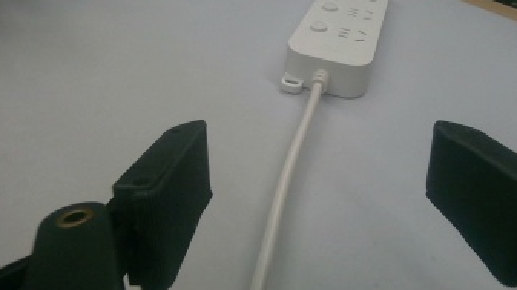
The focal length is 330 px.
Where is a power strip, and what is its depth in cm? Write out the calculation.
Position in the image: (333, 42)
Edges: (301, 24), (377, 43)
Span in pixels = sqrt((377 - 301)^2 + (43 - 24)^2) = 78 px
True span: about 6.5 cm
Distance = focal length * true span / span in pixels = 330 * 6.5 / 78 = 27.5 cm
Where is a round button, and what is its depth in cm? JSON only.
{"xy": [319, 26], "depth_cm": 27.5}
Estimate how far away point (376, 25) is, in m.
0.287
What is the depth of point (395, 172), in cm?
21.1
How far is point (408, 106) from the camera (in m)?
0.260
